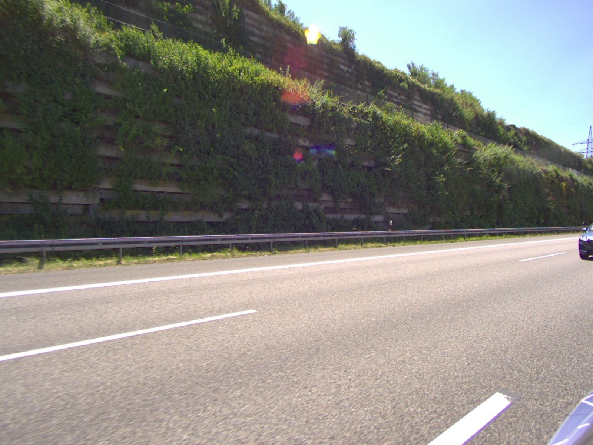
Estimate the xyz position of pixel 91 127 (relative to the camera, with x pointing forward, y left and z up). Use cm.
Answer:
(1402, 782, 348)

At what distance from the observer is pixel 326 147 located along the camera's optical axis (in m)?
22.6

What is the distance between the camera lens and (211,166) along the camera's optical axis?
16.7 meters

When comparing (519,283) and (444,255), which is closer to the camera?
(519,283)

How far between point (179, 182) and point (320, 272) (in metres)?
8.98

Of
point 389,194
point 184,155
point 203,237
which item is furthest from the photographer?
point 389,194

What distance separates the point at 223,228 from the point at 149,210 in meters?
3.47

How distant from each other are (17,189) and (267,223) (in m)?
10.2

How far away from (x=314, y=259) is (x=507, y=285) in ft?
20.4

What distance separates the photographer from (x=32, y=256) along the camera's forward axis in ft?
37.8

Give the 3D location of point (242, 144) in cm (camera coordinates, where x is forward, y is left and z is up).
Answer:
(1828, 267, 375)

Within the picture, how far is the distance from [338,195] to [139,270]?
14319 millimetres

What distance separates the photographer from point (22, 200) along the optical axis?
12601 millimetres

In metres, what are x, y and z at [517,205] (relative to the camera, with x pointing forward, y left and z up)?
(41.15, -24.80, 1.80)

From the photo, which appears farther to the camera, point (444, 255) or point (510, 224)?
point (510, 224)

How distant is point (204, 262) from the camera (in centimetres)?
1188

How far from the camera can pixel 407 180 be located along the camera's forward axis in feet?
89.7

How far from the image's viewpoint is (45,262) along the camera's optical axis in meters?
10.2

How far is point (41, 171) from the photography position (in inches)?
499

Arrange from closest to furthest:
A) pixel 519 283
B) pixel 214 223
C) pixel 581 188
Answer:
1. pixel 519 283
2. pixel 214 223
3. pixel 581 188

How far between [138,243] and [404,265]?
332 inches

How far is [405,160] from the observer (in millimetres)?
27499

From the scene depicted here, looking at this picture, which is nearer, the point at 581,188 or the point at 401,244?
the point at 401,244
